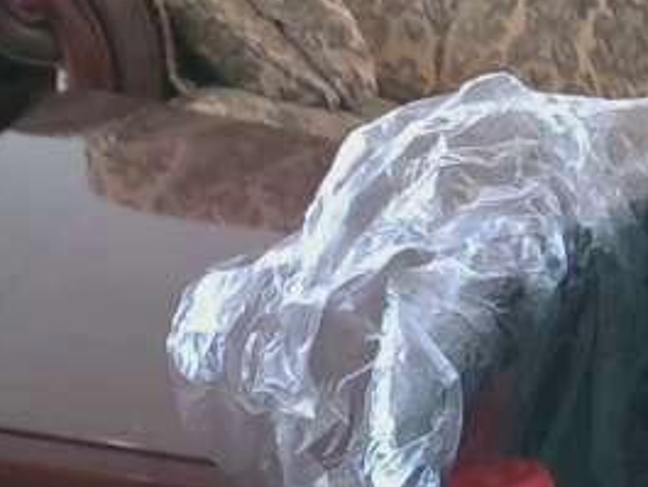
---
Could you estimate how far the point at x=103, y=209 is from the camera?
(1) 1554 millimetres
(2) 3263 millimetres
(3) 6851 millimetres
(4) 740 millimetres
4
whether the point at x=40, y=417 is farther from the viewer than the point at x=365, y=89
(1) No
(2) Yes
1
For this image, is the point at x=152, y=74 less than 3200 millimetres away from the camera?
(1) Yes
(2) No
1
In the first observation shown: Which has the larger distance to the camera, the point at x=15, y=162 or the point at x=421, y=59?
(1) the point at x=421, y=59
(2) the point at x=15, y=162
1
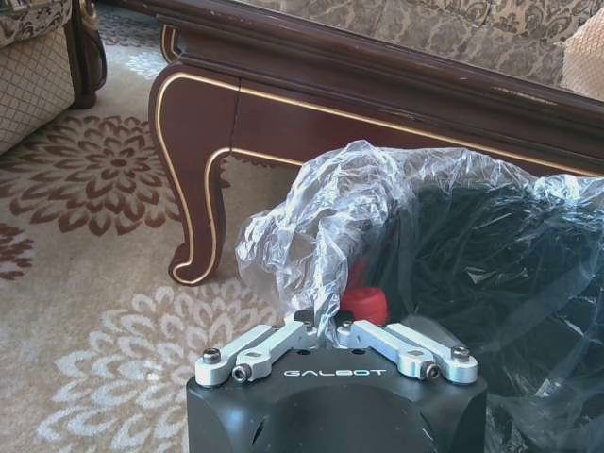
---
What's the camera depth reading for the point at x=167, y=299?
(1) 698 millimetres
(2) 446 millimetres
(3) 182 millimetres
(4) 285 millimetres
1
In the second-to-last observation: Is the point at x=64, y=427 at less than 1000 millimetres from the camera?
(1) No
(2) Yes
2
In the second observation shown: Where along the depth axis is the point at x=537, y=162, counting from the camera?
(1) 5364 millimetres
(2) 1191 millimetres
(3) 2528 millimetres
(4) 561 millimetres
4
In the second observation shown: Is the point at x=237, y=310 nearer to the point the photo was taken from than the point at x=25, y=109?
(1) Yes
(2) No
1
